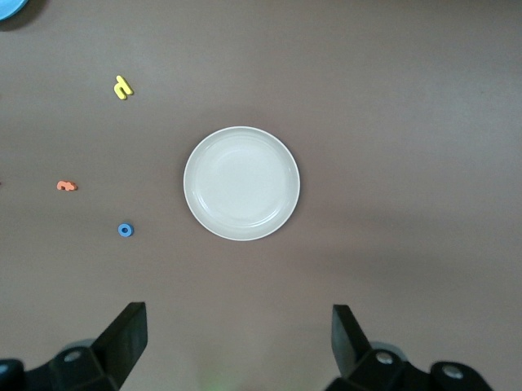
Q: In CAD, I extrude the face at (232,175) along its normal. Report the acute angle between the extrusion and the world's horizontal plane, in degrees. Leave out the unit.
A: 89
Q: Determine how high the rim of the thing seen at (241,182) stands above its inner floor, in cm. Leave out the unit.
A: 1.7
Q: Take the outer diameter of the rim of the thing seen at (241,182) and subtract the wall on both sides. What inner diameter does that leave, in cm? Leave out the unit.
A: 18.6
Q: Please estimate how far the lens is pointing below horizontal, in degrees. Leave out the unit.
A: 78
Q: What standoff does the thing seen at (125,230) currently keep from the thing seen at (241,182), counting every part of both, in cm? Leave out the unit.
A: 12.0
